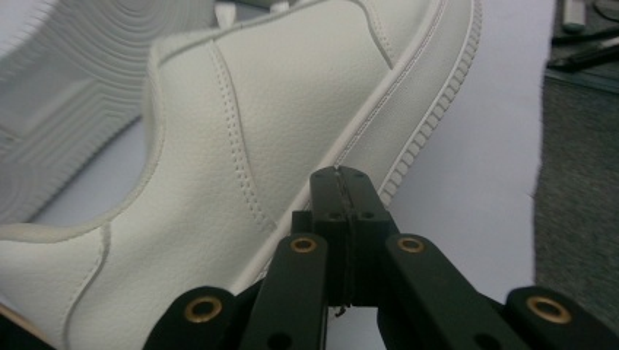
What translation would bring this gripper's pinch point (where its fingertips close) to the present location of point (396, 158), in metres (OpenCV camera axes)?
(0.032, -0.016, 0.035)

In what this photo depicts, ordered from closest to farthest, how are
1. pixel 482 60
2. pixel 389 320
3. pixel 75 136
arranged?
1. pixel 389 320
2. pixel 75 136
3. pixel 482 60

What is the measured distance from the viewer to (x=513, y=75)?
0.852 feet

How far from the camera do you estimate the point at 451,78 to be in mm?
159

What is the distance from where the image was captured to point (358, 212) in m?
0.084

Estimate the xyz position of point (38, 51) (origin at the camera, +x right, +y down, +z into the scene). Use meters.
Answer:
(-0.148, -0.068, 0.172)

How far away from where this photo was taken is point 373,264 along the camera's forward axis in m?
0.080

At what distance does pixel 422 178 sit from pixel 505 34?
0.584 ft

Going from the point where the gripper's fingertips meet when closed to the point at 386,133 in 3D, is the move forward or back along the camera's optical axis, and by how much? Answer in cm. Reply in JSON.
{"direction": "forward", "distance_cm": 3.3}

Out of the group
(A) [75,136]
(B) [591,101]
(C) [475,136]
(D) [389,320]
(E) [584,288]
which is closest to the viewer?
(D) [389,320]

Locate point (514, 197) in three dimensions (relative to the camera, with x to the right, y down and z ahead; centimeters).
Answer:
(13.6, 1.4, 20.7)

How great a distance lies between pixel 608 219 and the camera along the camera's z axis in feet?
2.863

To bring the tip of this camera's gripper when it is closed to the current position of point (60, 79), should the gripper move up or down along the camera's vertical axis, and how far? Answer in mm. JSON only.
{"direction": "up", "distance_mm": 65}

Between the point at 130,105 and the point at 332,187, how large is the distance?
19.8 centimetres

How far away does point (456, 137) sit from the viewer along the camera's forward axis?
0.232 metres

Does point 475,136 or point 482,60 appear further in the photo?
point 482,60

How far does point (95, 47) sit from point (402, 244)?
0.220 m

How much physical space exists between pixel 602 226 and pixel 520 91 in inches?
35.70

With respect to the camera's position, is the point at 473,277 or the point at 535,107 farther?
the point at 535,107

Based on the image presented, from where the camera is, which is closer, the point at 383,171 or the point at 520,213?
the point at 383,171

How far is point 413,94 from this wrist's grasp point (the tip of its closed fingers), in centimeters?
7.4

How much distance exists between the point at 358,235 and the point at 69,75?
8.09 inches

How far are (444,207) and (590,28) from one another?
5.221 feet

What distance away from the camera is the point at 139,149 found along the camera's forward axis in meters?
0.233

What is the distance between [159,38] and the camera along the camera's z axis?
234mm

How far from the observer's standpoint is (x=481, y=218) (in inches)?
7.94

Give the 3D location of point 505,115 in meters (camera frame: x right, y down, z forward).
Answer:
(0.151, -0.046, 0.240)
